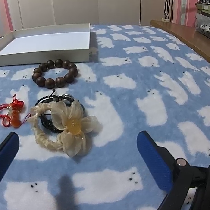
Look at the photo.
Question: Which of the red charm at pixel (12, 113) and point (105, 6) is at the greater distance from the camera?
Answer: Point (105, 6) is further.

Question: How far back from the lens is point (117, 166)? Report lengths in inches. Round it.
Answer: The camera is 6in from point (117, 166).

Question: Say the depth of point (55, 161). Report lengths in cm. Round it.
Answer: 15cm or so.

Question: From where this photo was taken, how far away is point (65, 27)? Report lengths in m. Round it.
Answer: Close to 0.46m.

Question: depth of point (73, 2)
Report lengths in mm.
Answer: Its depth is about 963mm.

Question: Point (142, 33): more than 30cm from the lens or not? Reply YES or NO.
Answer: YES.

